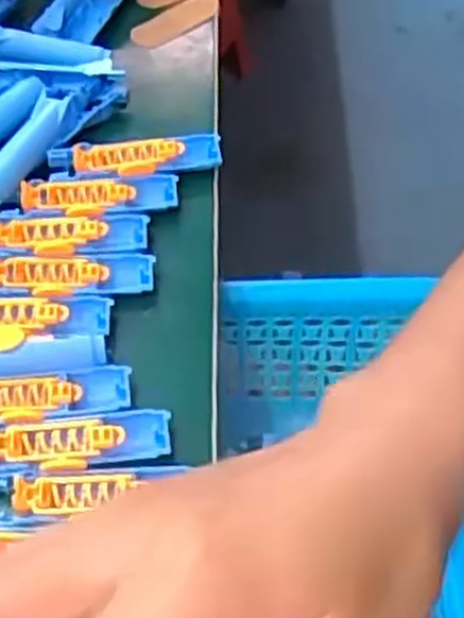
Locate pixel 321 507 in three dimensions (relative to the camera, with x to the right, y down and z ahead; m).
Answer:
(0.020, 0.045, 0.199)

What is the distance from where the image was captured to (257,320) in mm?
390

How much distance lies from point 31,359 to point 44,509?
0.06 meters

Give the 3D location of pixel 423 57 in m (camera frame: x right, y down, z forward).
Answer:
(0.393, -0.524, 1.764)

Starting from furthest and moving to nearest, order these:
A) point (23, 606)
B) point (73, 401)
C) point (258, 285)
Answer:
point (258, 285)
point (73, 401)
point (23, 606)

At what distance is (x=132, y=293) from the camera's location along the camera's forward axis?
34.5 cm

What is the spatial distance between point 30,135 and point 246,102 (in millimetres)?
1210

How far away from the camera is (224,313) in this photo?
1.252 ft

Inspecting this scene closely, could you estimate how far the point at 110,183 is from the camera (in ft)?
1.19

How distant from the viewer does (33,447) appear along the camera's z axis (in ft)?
0.99

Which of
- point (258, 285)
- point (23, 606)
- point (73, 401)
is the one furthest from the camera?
point (258, 285)

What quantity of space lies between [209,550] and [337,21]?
1640 mm

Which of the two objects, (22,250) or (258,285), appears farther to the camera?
(258,285)

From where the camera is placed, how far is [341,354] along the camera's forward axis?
1.341ft

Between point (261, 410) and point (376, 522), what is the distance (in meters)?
0.23

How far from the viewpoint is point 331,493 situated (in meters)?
0.20

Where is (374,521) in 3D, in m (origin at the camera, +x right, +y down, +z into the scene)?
(0.032, 0.048, 0.202)

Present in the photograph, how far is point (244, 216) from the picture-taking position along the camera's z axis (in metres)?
1.59

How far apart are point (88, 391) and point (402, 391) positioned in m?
0.13

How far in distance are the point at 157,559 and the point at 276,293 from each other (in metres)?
0.21

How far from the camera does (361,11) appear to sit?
1719mm

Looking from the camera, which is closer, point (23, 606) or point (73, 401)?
point (23, 606)
